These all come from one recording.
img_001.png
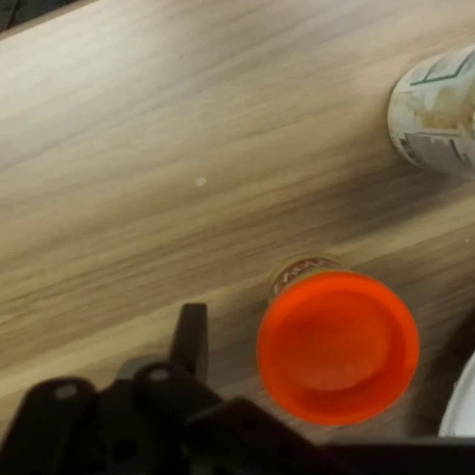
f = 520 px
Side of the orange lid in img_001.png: right.
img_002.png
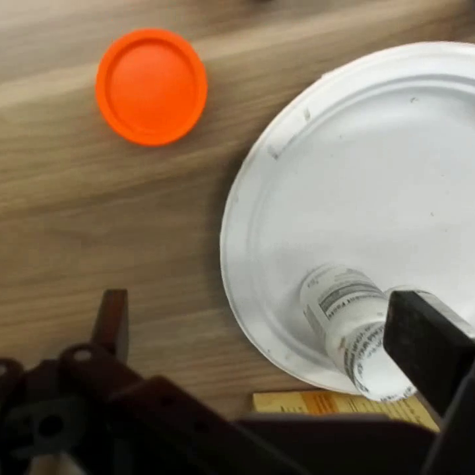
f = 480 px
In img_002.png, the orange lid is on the left.
